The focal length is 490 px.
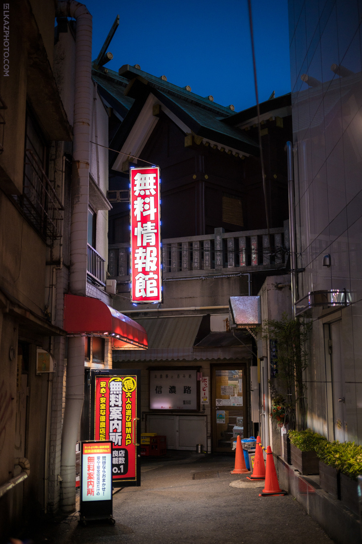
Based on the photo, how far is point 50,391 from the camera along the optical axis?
396 inches

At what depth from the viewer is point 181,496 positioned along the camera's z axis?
10.7m

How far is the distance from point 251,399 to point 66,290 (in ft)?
29.4

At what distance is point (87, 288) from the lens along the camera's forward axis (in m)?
12.3

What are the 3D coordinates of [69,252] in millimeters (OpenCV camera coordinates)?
(-2451, -436, 10906)

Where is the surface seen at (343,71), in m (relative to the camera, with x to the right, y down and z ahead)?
(2.65, -3.26, 8.05)

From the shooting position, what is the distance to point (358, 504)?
5566mm

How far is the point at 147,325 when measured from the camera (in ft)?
62.1

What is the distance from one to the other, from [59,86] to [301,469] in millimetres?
9366

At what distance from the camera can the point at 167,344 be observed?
703 inches

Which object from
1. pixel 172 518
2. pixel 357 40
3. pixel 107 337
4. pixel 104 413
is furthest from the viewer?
pixel 107 337

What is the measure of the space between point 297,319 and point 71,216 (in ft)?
18.8

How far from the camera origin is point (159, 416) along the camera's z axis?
62.6 ft

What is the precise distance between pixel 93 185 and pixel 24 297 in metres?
5.06

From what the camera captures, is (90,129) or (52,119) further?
(90,129)

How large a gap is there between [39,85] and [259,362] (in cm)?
1073

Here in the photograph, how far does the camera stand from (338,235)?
8391 mm

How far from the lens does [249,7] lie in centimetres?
596

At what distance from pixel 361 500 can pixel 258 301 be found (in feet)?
33.6

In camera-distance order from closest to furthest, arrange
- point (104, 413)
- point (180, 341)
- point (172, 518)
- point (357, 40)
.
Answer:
point (357, 40), point (172, 518), point (104, 413), point (180, 341)

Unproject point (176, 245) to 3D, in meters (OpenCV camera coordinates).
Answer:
(-0.16, -1.03, 19.05)

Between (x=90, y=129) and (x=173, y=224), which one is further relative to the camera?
(x=173, y=224)

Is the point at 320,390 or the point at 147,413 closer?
the point at 320,390
